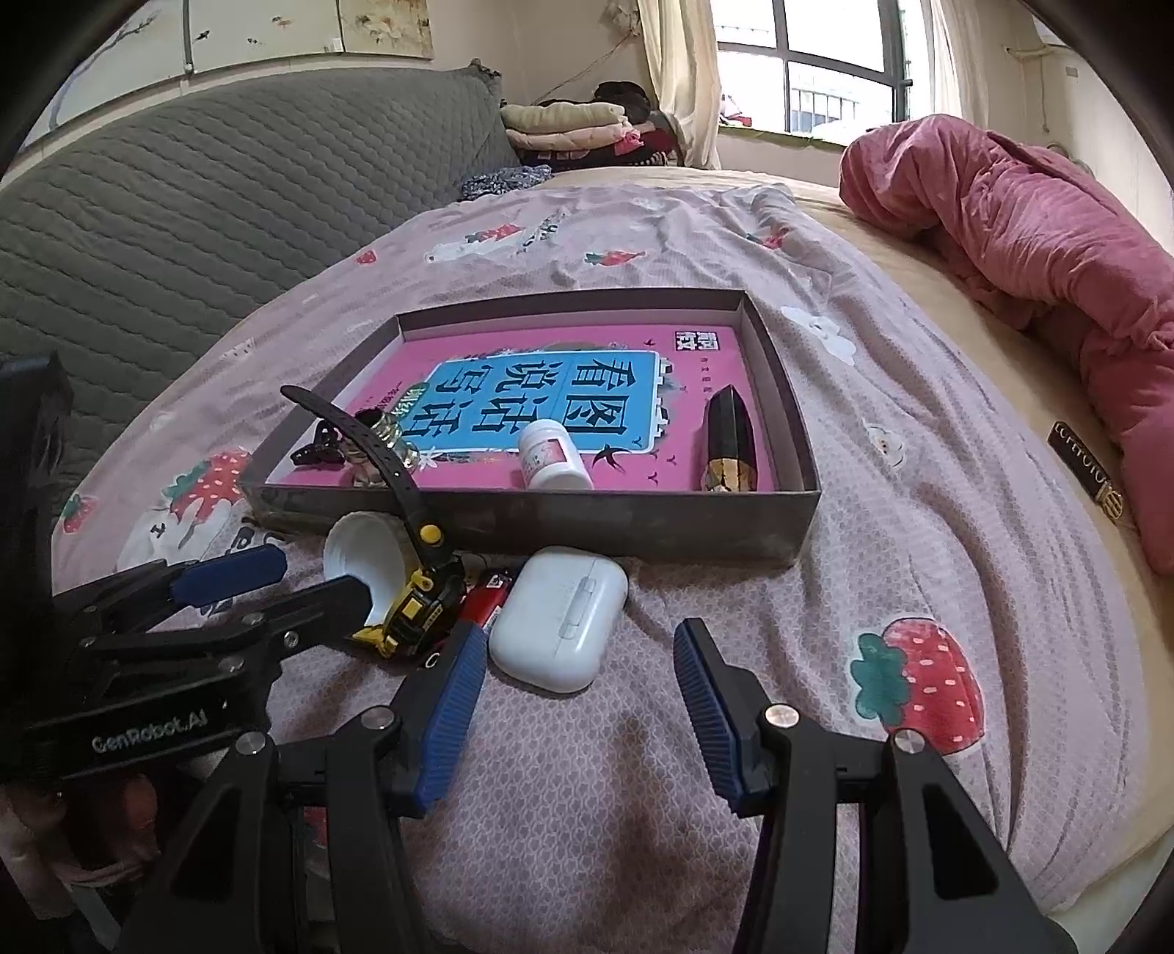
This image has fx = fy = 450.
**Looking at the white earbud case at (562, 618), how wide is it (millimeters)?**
Roughly 42 mm.

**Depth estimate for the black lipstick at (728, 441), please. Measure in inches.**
7 in from the camera.

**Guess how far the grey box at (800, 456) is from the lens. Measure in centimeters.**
I'd estimate 18 cm.

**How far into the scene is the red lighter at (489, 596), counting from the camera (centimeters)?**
About 18 cm from the camera.

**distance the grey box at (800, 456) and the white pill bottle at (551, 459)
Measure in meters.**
About 0.11 m, straight-line.

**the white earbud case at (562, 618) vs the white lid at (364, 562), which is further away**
The white lid, I'd say.

